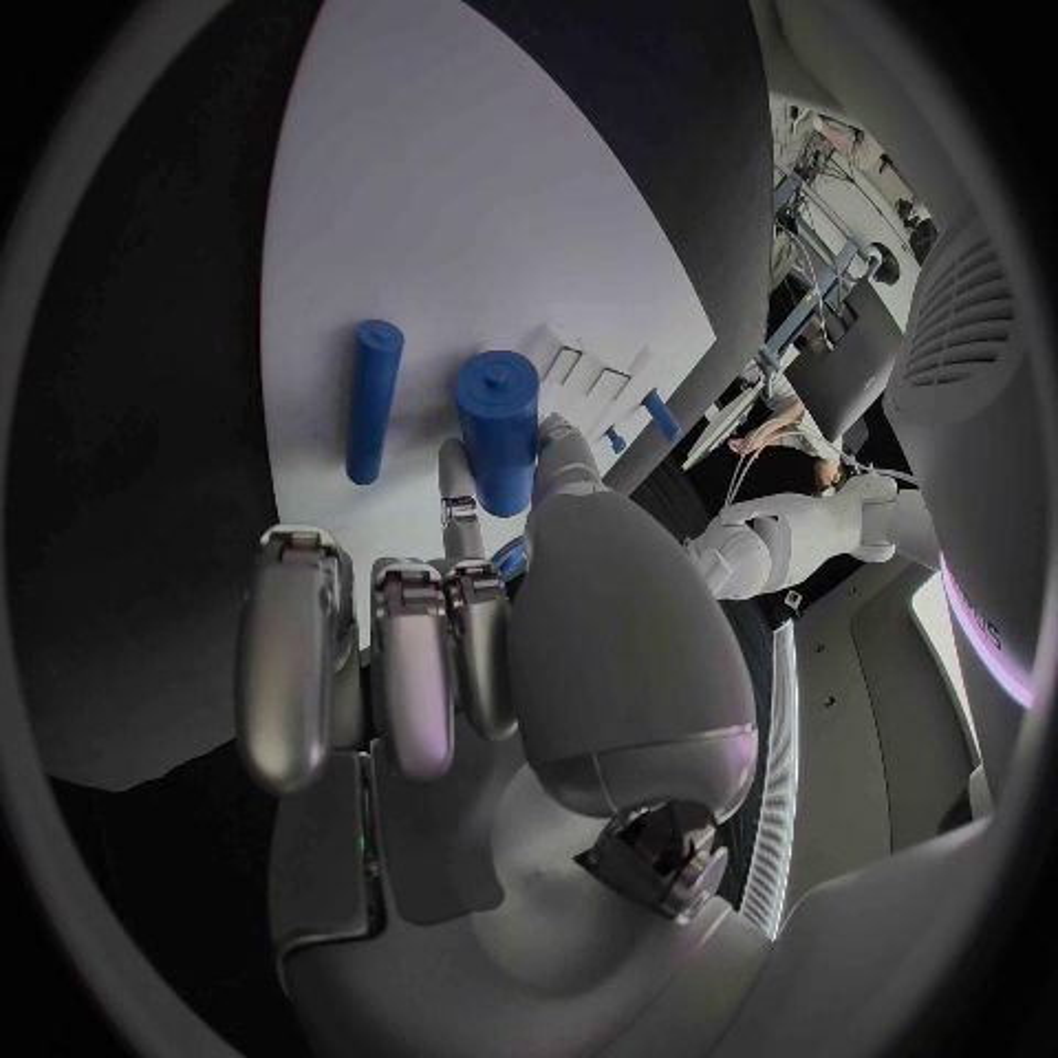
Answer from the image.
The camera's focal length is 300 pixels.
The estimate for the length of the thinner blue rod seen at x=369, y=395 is 4.9 cm.
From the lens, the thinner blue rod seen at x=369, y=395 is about 7.8 cm away.
